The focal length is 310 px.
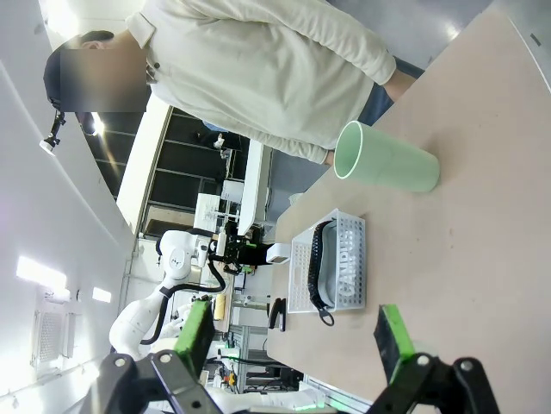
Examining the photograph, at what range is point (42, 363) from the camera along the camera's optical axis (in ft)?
6.644

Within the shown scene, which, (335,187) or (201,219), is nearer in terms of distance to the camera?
(335,187)

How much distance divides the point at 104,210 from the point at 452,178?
4446 millimetres

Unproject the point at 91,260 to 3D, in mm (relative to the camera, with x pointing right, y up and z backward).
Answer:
(-2386, -618, -3513)

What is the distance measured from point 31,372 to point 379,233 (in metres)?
2.968

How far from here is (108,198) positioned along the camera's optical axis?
4.089 meters

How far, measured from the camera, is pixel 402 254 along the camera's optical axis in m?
0.516

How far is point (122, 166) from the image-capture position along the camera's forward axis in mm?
4898

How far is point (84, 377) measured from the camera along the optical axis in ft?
9.469

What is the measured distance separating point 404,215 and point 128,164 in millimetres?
5454

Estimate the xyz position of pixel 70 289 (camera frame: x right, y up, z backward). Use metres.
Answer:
(-2.293, -0.848, -2.868)

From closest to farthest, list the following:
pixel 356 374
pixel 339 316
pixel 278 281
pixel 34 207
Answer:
pixel 356 374, pixel 339 316, pixel 278 281, pixel 34 207

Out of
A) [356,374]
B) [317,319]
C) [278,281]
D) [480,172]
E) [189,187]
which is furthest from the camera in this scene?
[189,187]

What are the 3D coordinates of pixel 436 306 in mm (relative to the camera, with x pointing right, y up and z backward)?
(239, -140, -409)

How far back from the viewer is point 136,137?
5106mm

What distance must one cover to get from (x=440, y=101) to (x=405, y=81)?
0.219m

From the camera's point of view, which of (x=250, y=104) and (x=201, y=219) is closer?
(x=250, y=104)

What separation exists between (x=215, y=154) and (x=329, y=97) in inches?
217.73

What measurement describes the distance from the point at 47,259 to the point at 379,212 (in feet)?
10.011

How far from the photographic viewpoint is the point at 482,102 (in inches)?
14.35

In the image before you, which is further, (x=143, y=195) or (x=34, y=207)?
(x=143, y=195)

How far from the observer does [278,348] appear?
3.519 ft

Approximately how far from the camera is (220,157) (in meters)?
6.063
